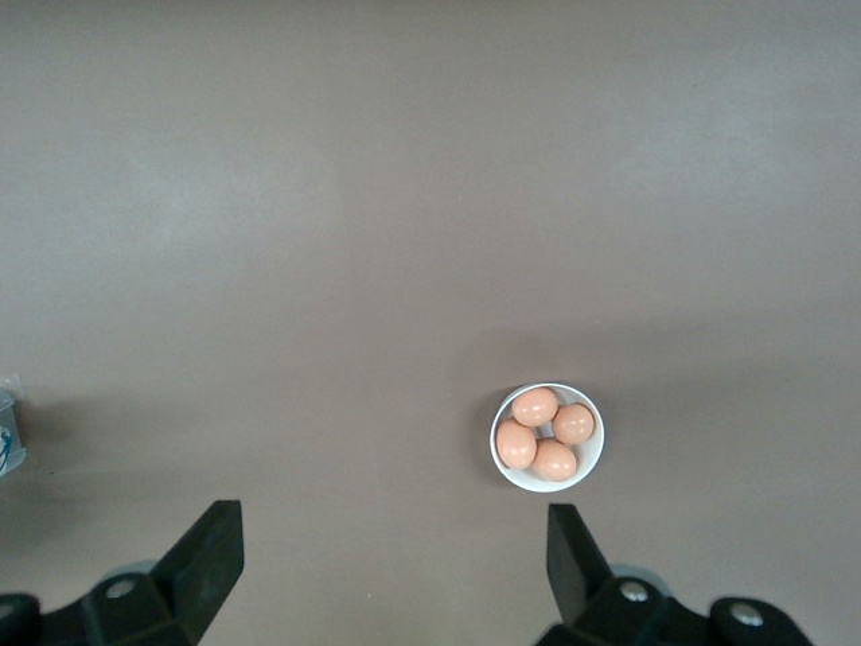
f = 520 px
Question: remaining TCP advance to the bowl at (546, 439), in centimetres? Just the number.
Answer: 37.6

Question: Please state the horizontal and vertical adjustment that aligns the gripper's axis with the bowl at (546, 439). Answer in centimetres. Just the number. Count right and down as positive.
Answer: [13.4, 10.5]

